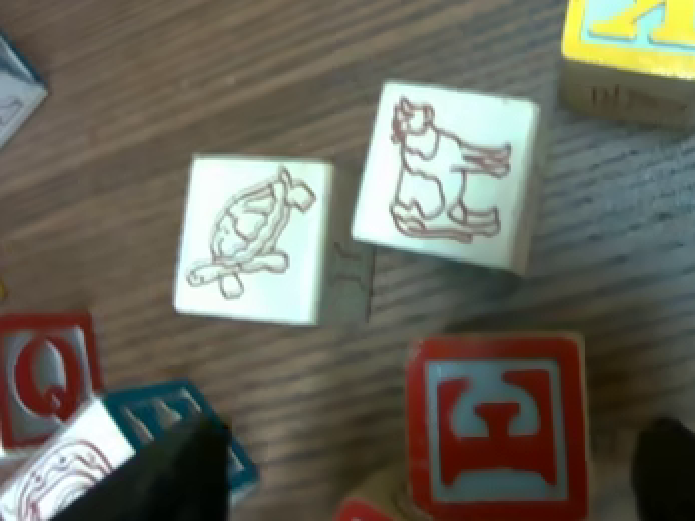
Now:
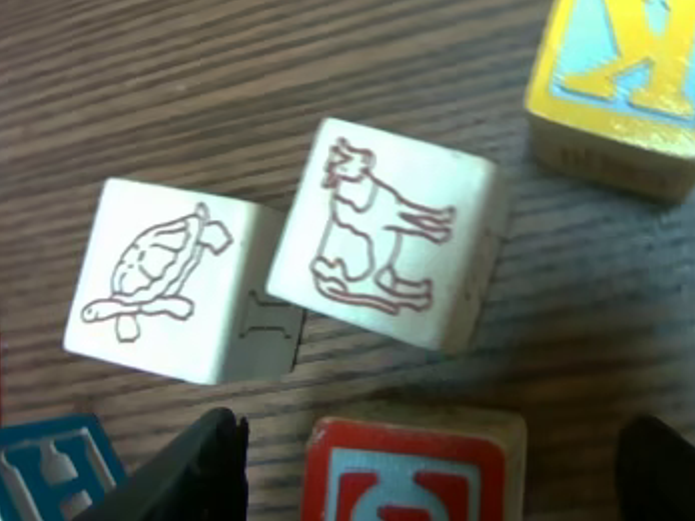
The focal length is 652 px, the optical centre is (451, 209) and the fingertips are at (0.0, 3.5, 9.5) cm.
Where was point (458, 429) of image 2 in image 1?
[534, 332]
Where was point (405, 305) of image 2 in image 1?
[477, 234]
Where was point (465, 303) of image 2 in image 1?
[523, 232]
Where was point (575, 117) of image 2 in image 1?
[606, 56]
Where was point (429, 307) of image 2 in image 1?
[498, 232]
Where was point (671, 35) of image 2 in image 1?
out of view
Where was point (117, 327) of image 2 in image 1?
[222, 286]
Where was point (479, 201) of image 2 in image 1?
[530, 138]
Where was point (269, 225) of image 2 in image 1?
[344, 184]
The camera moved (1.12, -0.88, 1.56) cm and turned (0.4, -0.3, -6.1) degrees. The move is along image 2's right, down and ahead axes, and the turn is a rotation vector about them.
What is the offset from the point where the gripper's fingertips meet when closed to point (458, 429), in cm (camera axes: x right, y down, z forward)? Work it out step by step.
Match in image 1: (534, 332)
Lens distortion: small
Without the rotation = (534, 332) rotated by (-0.4, 0.3, 6.1) degrees = (524, 345)
Disparity in y = 345 - 429 = -84 px
Pixels from centre = 345 - 209 = 136 px
Depth = (focal length × move down - pixels from centre × move ahead) / disparity = (652 × (-0.88) - 136 × 1.56) / (-84) = (-573.76 - 212.16) / (-84) = -785.92 / (-84) = 9.4 cm
Right of the camera = (x - centre x) × depth / focal length = (458 - 451) × 9.4 / 652 = 0.1 cm
Down from the camera = (y - centre y) × depth / focal length = (429 - 209) × 9.4 / 652 = 3.2 cm
Offset = (right, down, depth) - fingertips = (0.1, 3.2, 9.4) - (0.0, 3.5, 9.5) = (0.1, -0.3, -0.1) cm
Between the fingers? yes
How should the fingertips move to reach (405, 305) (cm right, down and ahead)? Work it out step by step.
Match in image 1: (477, 234)
Lens distortion: small
Without the rotation = (477, 234) rotated by (-0.4, 0.3, 6.1) degrees = (477, 241)
Disparity in x = 477 - 405 = 72 px
Pixels from centre = 477 - 451 = 26 px
Depth = (focal length × move right - pixels from centre × move ahead) / disparity = (652 × 1.12 - 26 × 1.56) / 72 = (730.24 - 40.56) / 72 = 689.68 / 72 = 9.6 cm
Right of the camera = (x - centre x) × depth / focal length = (405 - 451) × 9.6 / 652 = -0.7 cm
Down from the camera = (y - centre y) × depth / focal length = (305 - 209) × 9.6 / 652 = 1.4 cm
Offset = (right, down, depth) - fingertips = (-0.7, 1.4, 9.6) - (0.0, 3.5, 9.5) = (-0.7, -2.1, 0.1) cm
Between the fingers? no
